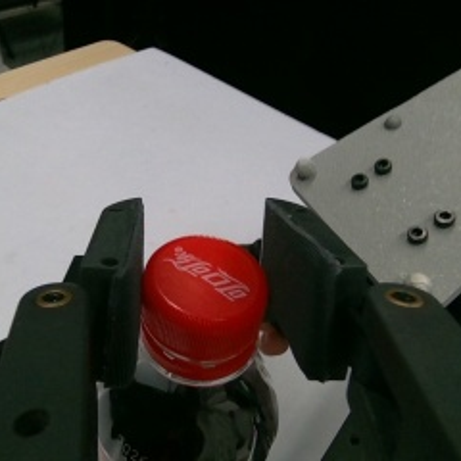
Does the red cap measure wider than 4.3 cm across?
nope
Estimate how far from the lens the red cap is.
~9.5 cm
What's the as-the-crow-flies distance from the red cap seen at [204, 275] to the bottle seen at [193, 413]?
~5.3 cm
